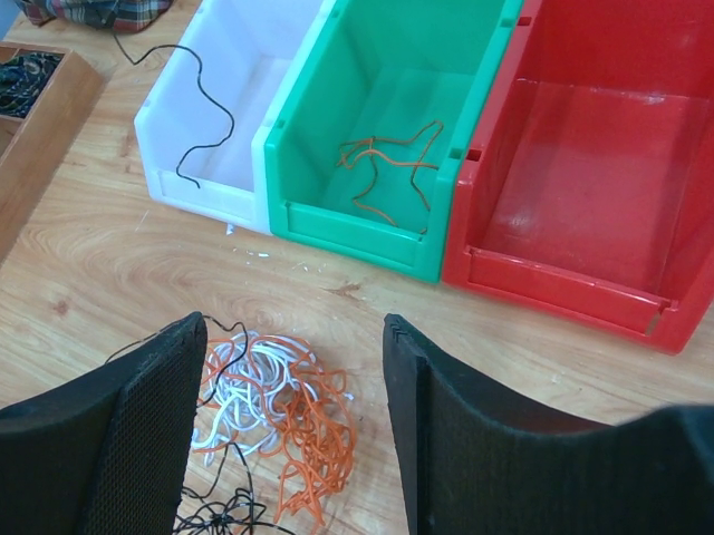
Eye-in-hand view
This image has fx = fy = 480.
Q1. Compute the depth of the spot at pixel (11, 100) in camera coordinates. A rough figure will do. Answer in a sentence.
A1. I'd say 444 mm.

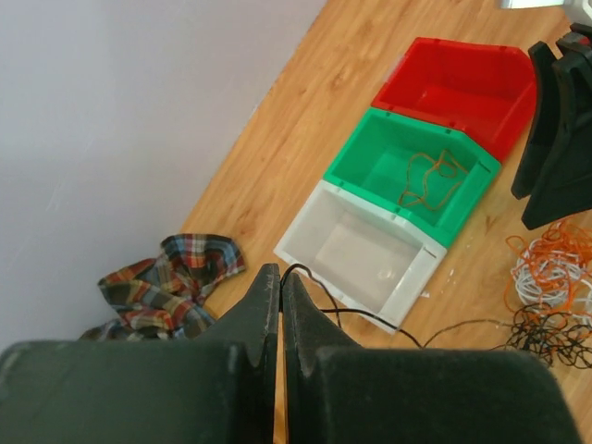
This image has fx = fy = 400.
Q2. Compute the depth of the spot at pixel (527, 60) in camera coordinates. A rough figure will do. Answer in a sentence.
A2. I'd say 475 mm.

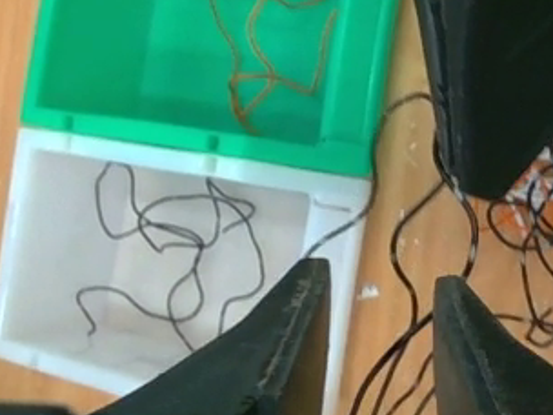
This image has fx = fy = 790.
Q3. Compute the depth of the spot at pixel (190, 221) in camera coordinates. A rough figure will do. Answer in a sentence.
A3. I'd say 467 mm.

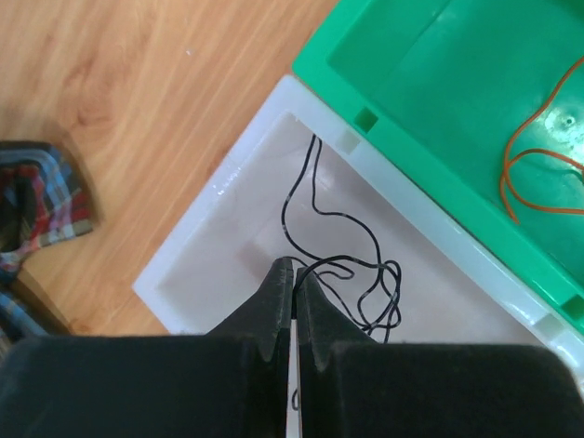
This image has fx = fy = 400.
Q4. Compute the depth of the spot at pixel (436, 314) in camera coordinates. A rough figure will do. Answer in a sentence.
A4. I'd say 211 mm.

